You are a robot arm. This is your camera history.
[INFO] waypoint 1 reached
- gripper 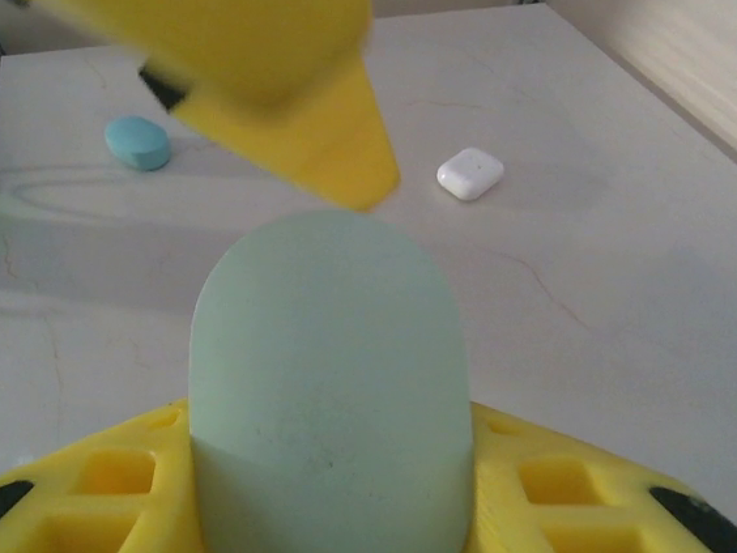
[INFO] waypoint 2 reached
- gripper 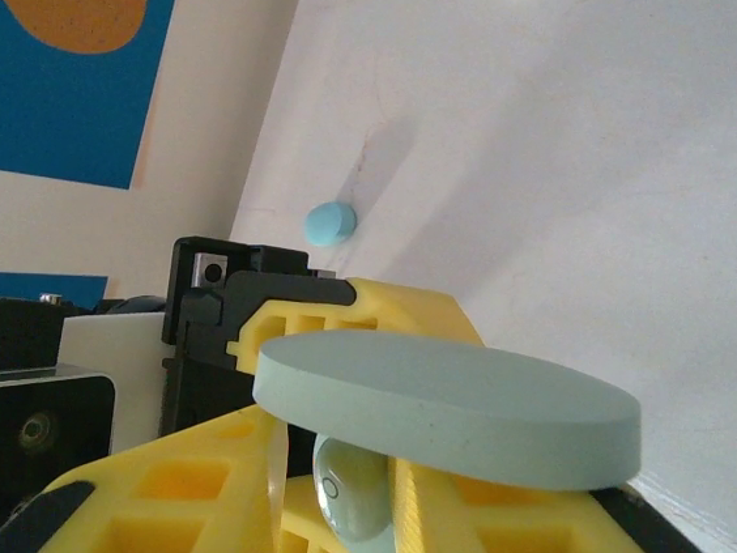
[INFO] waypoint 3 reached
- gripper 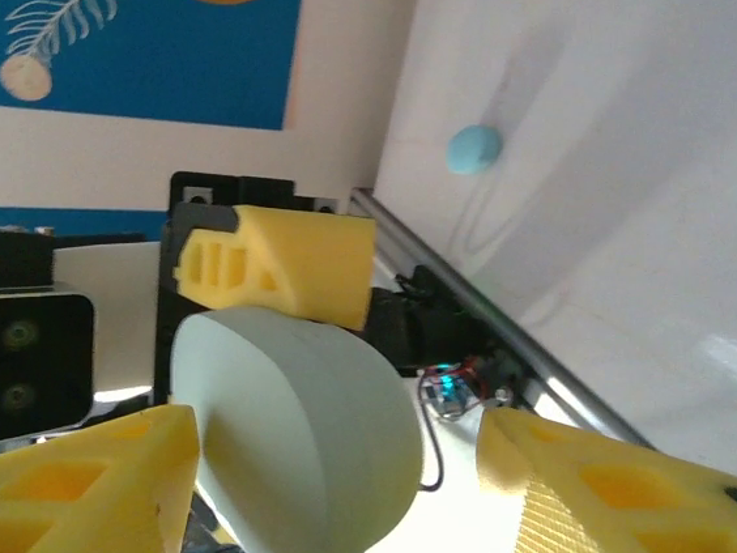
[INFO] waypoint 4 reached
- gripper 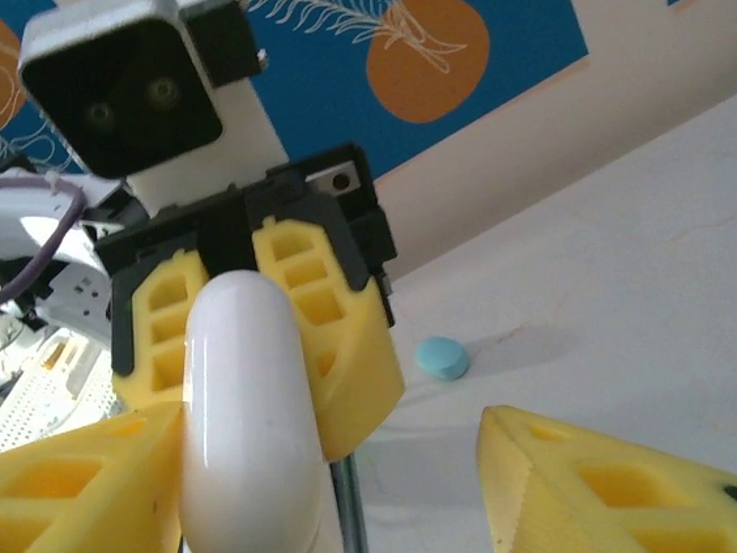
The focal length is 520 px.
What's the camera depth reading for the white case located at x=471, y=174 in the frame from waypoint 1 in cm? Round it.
45 cm
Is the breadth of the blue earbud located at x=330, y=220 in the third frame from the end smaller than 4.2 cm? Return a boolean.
false
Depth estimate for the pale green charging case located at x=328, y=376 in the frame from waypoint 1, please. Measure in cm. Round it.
7 cm
